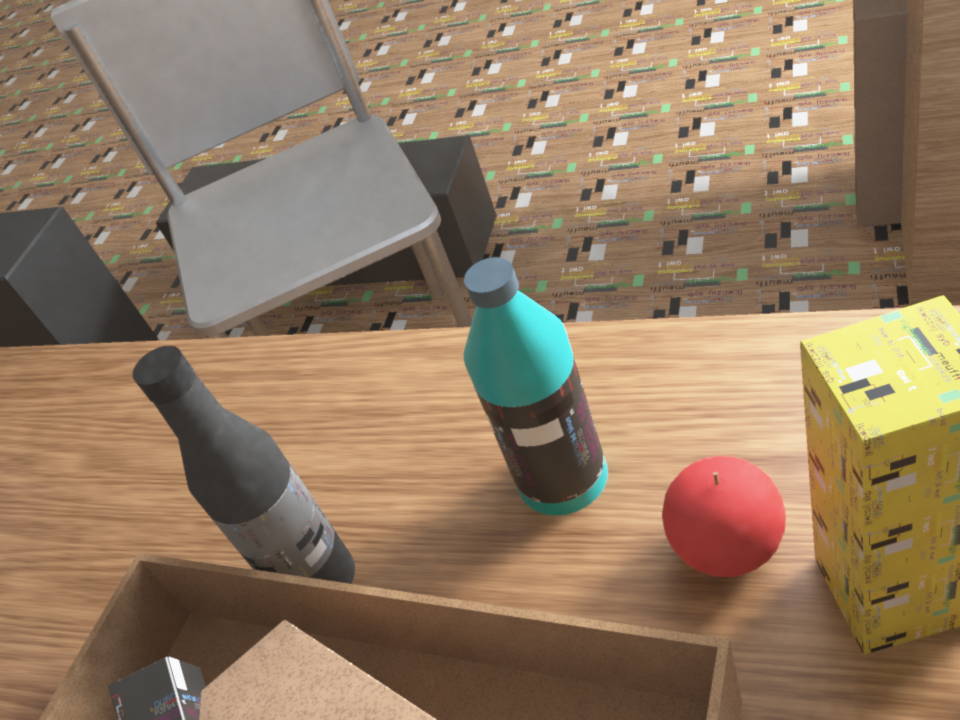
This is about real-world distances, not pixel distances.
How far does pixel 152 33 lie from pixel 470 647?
135.2 cm

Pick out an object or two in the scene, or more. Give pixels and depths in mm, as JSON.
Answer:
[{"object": "box", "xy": [887, 470], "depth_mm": 440}]

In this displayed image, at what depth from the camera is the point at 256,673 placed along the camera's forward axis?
0.571 meters

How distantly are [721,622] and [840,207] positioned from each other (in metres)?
1.577

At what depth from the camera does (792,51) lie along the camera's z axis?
2415 millimetres

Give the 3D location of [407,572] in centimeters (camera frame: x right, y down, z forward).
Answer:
(-5.1, 15.0, 68.7)

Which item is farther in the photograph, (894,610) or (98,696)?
(98,696)

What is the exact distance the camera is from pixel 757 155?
2172 millimetres

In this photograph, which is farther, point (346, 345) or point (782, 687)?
point (346, 345)

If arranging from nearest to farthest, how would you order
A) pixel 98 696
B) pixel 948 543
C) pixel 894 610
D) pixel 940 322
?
pixel 940 322 < pixel 948 543 < pixel 894 610 < pixel 98 696

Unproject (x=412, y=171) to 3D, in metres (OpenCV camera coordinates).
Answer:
(-0.116, -0.323, 1.664)

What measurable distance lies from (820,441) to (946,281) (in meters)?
1.326

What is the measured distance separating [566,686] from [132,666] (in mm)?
297

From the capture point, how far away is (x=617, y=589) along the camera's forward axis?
0.632 metres

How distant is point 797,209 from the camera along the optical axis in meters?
2.013

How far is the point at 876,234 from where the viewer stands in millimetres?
1901

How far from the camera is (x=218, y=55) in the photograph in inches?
65.82

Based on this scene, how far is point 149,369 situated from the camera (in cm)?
54.6
